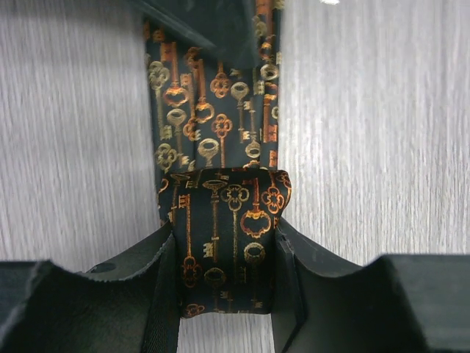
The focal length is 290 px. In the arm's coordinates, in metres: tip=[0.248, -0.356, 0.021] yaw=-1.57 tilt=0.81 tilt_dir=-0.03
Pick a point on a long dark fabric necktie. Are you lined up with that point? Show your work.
Long dark fabric necktie: at (224, 254)
Where the gripper would land if it went straight down: (229, 213)
Error right in the picture ≈ -0.003 m
Error up in the picture ≈ -0.006 m
Picture right, in the arm's axes = (cos(yaw), sin(yaw)) = (cos(-1.57), sin(-1.57)) = (0.001, -1.000)
Picture up, in the arm's axes = (-sin(yaw), cos(yaw)) = (1.000, 0.001)
Move = error right × picture right + error up × picture up = -0.003 × (0.001, -1.000) + (-0.006) × (1.000, 0.001) = (-0.006, 0.003) m
Goal = tip + move = (0.248, -0.356) + (-0.006, 0.003) = (0.242, -0.353) m
Distance to move = √((-0.006)² + 0.003²) = 0.007 m
Lined up (within 0.02 m)? 0.007 < 0.02, so yes
